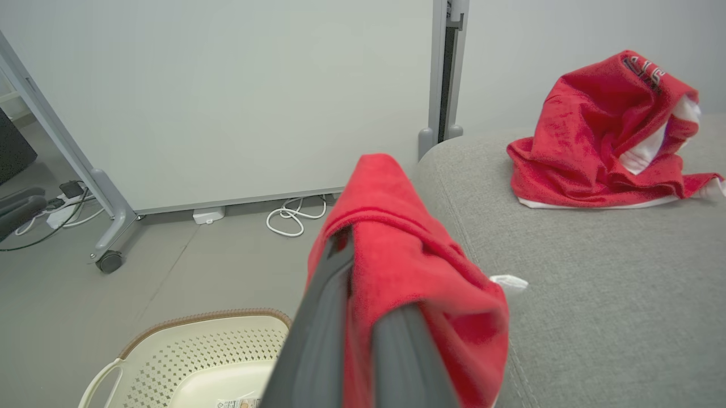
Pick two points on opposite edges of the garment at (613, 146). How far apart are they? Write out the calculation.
True span ≈ 14.5 cm
Opposite edges: (602, 61), (621, 207)
Span in the image = √((621 − 602)² + (207 − 61)²) = 147 px
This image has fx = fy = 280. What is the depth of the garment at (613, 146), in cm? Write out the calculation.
Depth = focal length × true span ÷ span in the image = 280 × 14.5 ÷ 147 = 27.6 cm
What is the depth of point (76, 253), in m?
0.843
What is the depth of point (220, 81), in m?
0.638
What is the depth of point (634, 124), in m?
0.252
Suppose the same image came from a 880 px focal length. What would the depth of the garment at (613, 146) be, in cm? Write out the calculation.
Depth = focal length × true span ÷ span in the image = 880 × 14.5 ÷ 147 = 86.8 cm
